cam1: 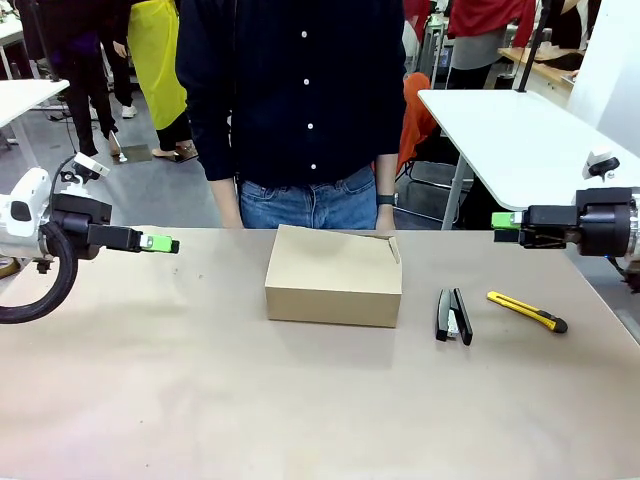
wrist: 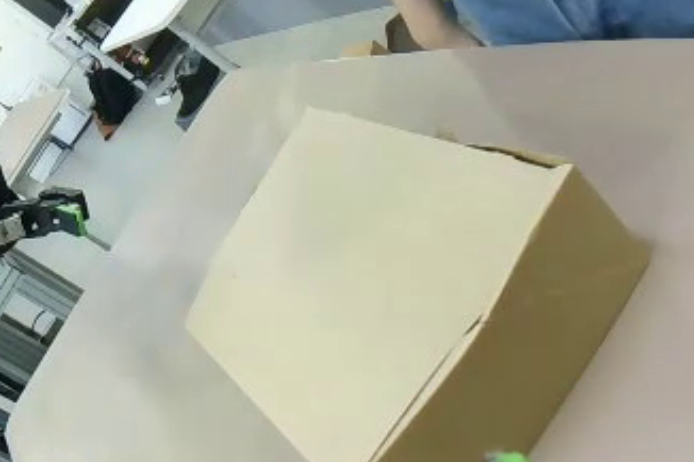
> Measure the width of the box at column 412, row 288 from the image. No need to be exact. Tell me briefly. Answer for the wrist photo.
Roughly 18 centimetres.
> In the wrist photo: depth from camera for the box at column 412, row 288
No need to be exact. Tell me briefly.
Roughly 37 centimetres from the viewpoint.
